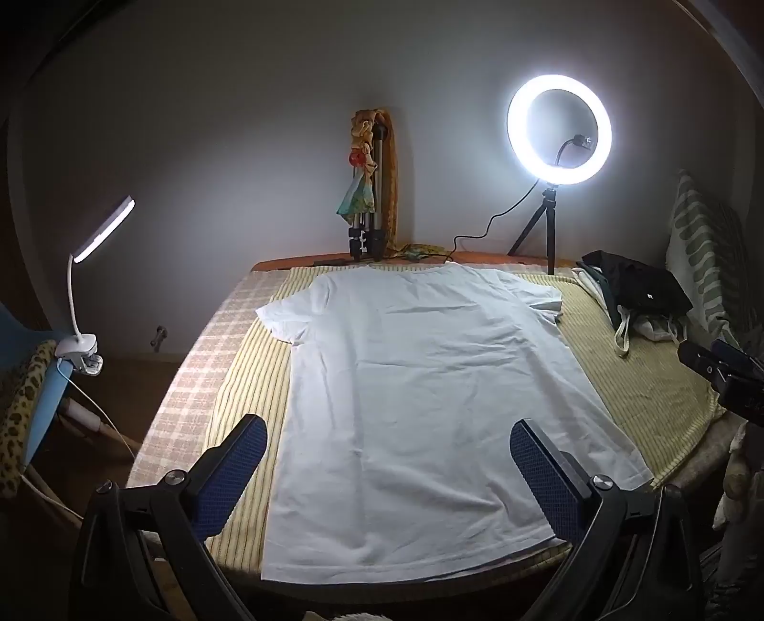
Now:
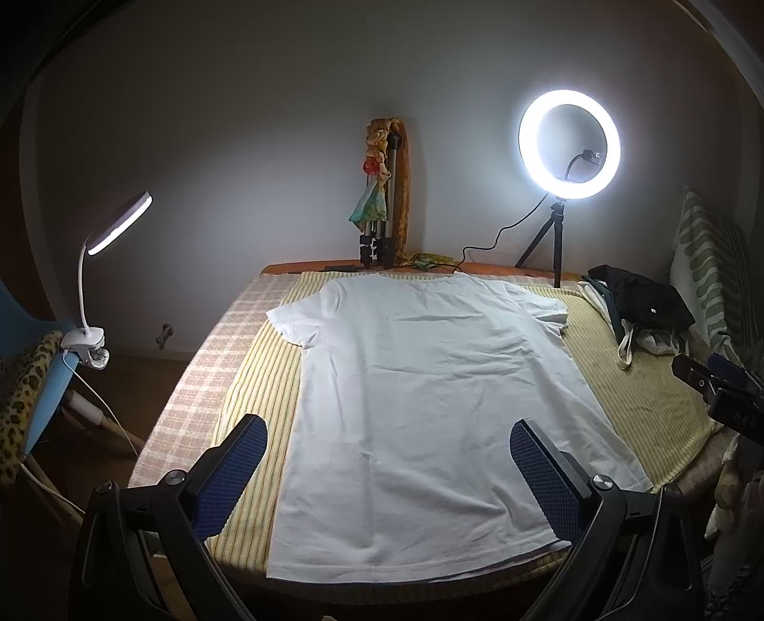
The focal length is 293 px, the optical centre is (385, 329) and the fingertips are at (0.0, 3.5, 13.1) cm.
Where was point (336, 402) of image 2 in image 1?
[326, 399]
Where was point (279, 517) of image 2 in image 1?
[272, 518]
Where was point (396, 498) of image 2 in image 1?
[388, 495]
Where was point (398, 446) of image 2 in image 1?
[390, 442]
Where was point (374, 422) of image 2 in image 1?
[365, 418]
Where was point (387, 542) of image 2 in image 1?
[380, 541]
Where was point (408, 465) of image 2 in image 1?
[400, 462]
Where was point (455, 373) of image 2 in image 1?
[448, 365]
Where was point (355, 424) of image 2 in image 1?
[345, 421]
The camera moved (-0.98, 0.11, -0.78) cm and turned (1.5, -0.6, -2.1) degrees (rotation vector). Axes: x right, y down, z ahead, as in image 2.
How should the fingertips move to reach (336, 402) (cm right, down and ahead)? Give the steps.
In image 1: (326, 399)
Lens distortion: small
Without the rotation = (326, 399) rotated by (-1.5, 0.6, 2.1) degrees = (326, 405)
Disparity in x = 326 - 336 = -10 px
Pixels from centre = 326 - 385 = -59 px
Depth = (focal length × move right - pixels from centre × move ahead) / disparity = (293 × (-0.98) - (-59) × (-0.78)) / (-10) = (-287.14 - 46.02) / (-10) = -333.16 / (-10) = 33.3 cm
Right of the camera ≈ -5.7 cm
Down from the camera ≈ 8.6 cm
From the fingertips = (right, down, depth) - fingertips = (-5.7, 8.6, 33.3) - (0.0, 3.5, 13.1) = (-5.7, 5.1, 20.2) cm
Between the fingers? no
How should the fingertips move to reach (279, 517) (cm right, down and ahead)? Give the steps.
In image 1: (272, 518)
Lens distortion: too large to triangulate
Estimated depth ≈ 21.9 cm
Right of the camera ≈ -9.9 cm
Down from the camera ≈ 17.7 cm
From the fingertips = (right, down, depth) - fingertips = (-9.9, 17.7, 21.9) - (0.0, 3.5, 13.1) = (-9.9, 14.2, 8.8) cm
Between the fingers? no
